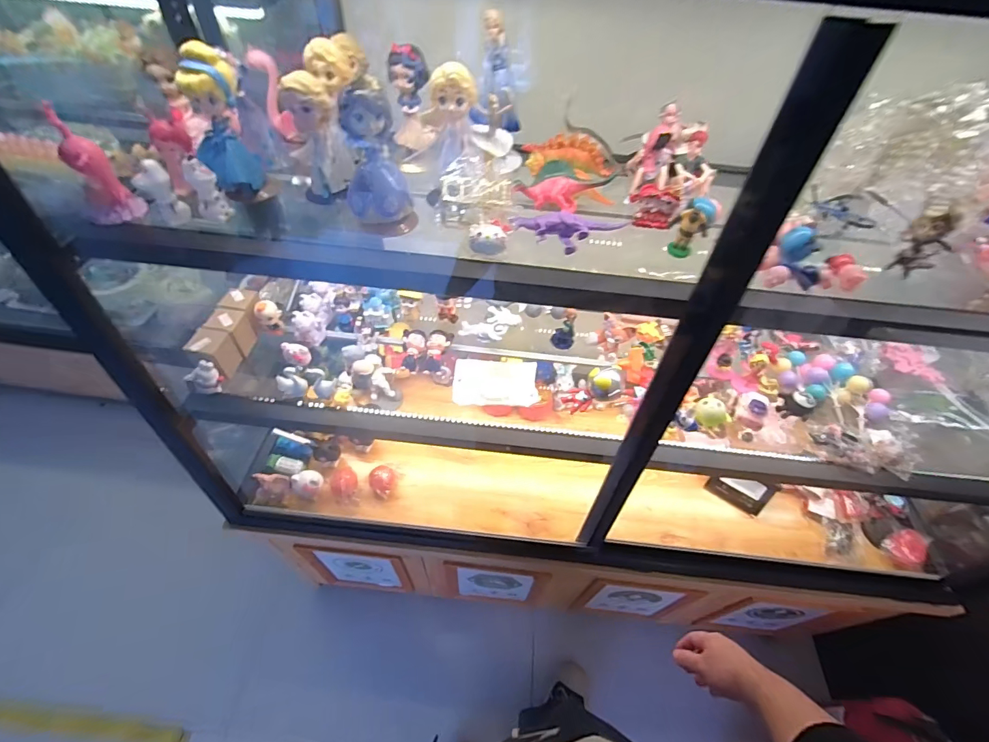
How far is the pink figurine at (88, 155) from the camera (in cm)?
45.6
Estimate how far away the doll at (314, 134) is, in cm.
51.6
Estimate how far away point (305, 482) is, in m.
0.855
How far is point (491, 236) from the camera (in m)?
0.475
